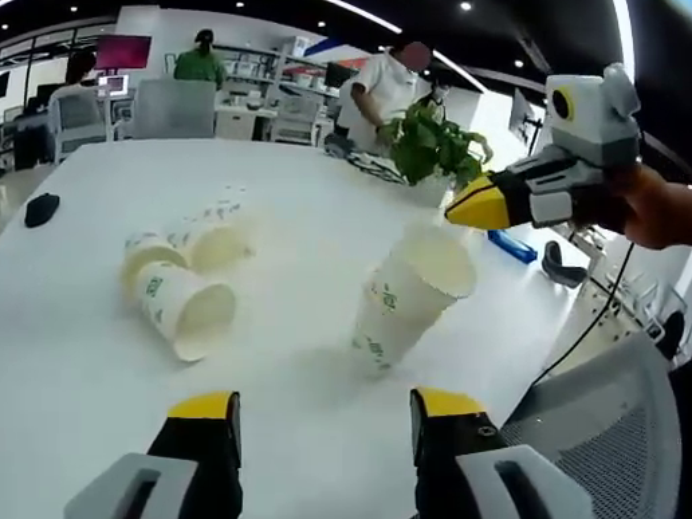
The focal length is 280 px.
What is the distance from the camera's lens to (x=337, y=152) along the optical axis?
116.2 centimetres

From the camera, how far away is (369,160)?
48.68 inches

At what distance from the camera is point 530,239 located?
0.989m

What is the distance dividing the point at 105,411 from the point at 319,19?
17.356ft

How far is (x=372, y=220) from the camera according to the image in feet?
2.016

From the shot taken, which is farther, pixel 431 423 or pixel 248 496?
pixel 248 496

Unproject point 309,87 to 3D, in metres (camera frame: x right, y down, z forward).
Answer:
(-0.559, -2.813, 3.994)

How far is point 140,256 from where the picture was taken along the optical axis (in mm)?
213

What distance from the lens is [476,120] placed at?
4278 mm

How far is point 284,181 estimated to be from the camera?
682 mm

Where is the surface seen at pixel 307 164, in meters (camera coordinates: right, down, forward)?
(-0.124, -0.316, 0.895)

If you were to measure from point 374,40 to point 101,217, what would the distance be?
529.0cm

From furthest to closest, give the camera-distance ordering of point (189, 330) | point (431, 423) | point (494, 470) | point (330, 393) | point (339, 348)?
1. point (339, 348)
2. point (330, 393)
3. point (189, 330)
4. point (431, 423)
5. point (494, 470)

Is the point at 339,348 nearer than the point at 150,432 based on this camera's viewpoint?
No

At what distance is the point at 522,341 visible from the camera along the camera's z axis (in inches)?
15.02

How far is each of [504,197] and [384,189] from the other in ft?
2.299

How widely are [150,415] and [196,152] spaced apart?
2.637ft
